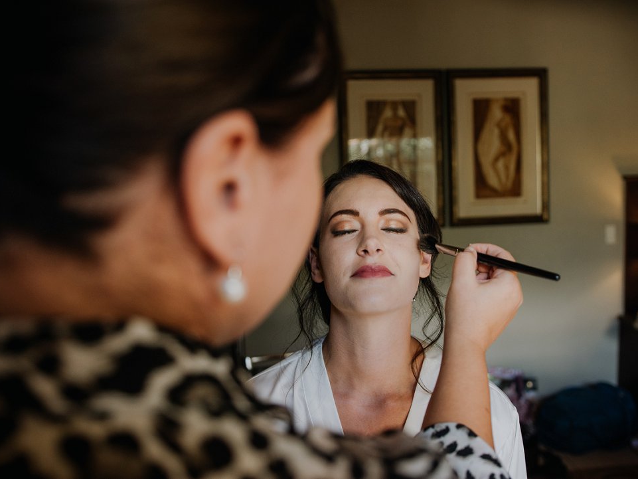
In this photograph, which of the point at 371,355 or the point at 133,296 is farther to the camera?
the point at 371,355

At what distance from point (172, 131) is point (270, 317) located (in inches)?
117

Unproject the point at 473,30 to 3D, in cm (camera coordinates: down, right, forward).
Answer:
(-126, 94, 329)

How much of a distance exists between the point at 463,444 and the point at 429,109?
2.92 m

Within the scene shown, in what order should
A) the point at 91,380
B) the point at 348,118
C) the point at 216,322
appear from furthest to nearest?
the point at 348,118
the point at 216,322
the point at 91,380

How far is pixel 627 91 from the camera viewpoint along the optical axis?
11.3 ft

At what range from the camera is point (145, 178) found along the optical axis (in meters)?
0.36

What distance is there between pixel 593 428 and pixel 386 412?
2.29 m

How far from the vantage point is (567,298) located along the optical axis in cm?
352

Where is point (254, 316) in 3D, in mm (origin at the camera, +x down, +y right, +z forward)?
(63, -52, 445)

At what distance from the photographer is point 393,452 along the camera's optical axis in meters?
0.43

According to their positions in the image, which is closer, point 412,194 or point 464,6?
point 412,194

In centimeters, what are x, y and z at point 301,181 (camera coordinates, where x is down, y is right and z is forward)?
(-5, -1, 44)

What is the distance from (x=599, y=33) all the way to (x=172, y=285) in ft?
12.4

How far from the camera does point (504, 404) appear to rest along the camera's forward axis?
4.17 ft

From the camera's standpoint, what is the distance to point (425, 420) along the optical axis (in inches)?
24.8

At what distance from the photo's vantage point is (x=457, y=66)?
129 inches

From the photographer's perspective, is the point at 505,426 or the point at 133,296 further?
the point at 505,426

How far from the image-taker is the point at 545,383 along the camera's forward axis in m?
3.52

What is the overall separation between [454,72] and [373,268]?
2.31 meters

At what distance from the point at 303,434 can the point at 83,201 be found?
0.76ft

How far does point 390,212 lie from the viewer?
1395 mm

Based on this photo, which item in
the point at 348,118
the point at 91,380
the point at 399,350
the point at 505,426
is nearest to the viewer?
the point at 91,380
